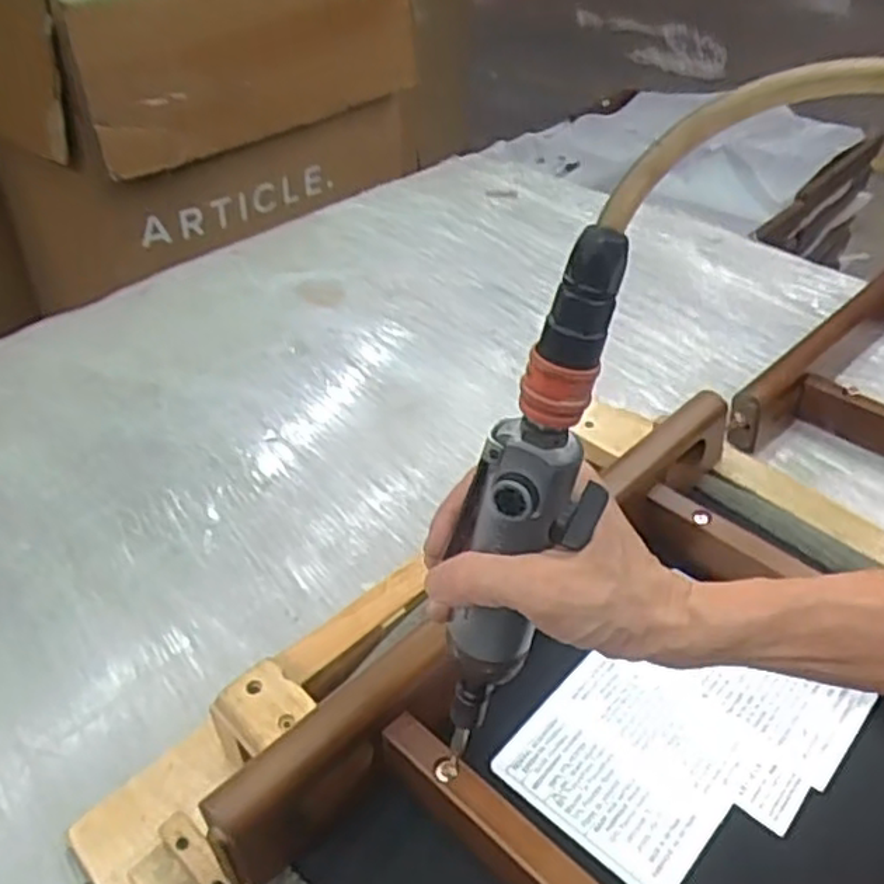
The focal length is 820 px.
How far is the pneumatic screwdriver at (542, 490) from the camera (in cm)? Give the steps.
Edges: (599, 223), (458, 754)
Actual size across the line of sight ≈ 23.3 cm
Size in pixels = √((599 − 458)² + (754 − 223)²) = 549 px
Depth = focal length × actual size / size in pixels = 820 × 23.3 / 549 = 34.8 cm
